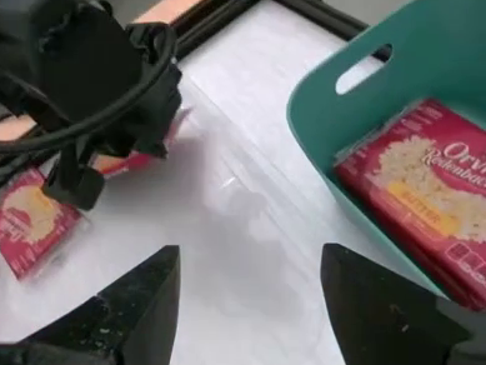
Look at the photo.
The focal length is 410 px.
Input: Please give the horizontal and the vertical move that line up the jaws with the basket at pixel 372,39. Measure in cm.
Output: 12.0 right; 5.7 up
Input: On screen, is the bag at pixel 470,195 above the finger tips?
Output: yes
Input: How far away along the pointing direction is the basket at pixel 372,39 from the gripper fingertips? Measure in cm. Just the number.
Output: 25.2
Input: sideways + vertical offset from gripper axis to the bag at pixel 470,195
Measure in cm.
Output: 18.1 right; 5.1 down
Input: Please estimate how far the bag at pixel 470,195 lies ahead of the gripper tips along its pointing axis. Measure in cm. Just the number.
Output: 18.1
